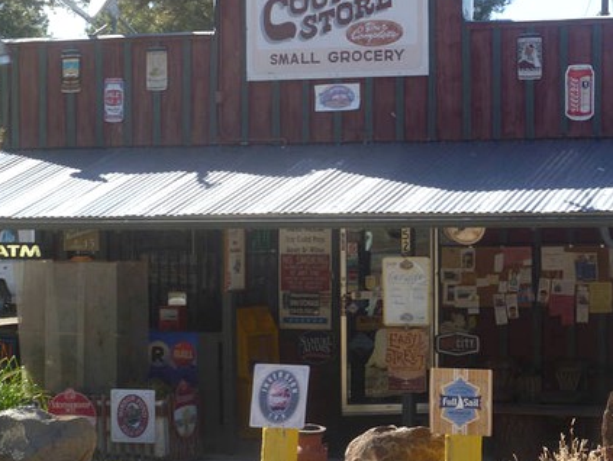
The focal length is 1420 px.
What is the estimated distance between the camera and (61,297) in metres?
15.3

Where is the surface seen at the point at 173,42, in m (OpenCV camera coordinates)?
(-1.49, -2.10, 15.99)

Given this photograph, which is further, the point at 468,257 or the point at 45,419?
the point at 468,257

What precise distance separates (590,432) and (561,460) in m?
5.79

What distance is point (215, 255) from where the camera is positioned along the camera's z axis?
52.0 feet

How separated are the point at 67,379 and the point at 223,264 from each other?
2.05m

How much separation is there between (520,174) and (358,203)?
5.56ft

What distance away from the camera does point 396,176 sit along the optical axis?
46.1 ft

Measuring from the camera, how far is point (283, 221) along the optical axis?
13.0m

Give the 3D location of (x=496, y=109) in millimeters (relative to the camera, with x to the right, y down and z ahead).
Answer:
(1997, -1274, 14839)

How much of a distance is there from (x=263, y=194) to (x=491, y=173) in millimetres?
2250

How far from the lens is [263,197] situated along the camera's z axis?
45.1 ft

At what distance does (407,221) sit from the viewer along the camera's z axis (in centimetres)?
1258

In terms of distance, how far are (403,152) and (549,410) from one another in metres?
3.10

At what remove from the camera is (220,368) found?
50.8 ft

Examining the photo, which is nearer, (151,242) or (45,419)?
(45,419)

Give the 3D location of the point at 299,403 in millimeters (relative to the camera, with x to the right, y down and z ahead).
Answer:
(-61, 1462, 11963)

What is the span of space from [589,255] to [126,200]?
4.86m

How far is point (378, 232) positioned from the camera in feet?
50.0

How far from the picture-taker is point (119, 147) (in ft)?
53.4
